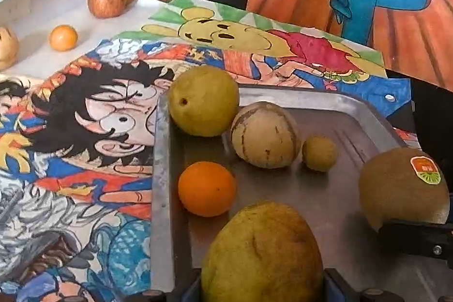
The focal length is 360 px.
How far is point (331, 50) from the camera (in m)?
0.526
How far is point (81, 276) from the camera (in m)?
0.153
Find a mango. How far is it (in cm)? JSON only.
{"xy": [262, 285], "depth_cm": 11.7}
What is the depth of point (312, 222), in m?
0.224
